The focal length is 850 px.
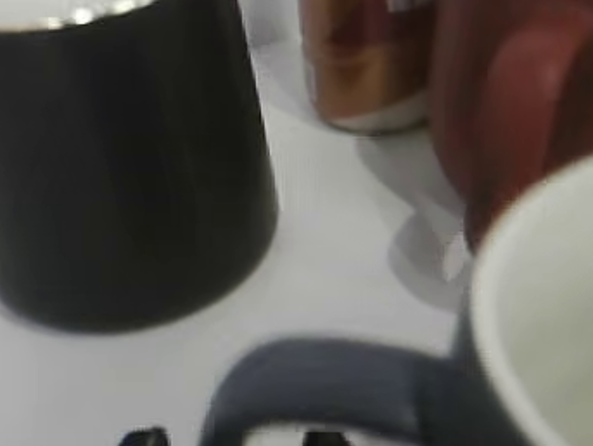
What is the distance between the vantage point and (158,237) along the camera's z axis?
0.210 meters

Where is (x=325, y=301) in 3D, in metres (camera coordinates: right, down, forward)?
(0.008, 0.021, 0.227)

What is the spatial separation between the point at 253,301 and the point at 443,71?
0.082 meters

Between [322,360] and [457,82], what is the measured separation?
0.136 metres

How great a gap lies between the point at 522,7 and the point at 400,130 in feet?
0.329

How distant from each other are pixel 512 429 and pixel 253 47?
1.059ft

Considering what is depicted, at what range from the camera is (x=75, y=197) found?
0.200 m

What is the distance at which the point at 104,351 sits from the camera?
0.708ft

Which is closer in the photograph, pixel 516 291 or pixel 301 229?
pixel 516 291

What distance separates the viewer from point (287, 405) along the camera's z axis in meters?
0.112

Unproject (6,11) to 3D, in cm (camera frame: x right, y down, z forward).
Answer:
(-8.1, -5.9, 23.6)

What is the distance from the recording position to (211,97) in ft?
0.681

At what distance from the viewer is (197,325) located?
0.727ft

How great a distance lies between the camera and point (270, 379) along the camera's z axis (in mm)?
115

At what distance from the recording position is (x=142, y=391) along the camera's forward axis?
0.202m

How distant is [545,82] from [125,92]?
0.090 metres

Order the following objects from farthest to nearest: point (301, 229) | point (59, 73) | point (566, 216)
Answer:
point (301, 229) > point (59, 73) > point (566, 216)

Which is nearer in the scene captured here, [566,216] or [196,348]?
[566,216]

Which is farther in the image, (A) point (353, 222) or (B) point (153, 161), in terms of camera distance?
(A) point (353, 222)

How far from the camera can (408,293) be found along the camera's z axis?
227 millimetres

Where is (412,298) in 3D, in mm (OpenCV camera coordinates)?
(30, 20, 225)

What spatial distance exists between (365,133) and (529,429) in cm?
22.7

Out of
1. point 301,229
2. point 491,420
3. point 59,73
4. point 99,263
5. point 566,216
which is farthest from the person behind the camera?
point 301,229
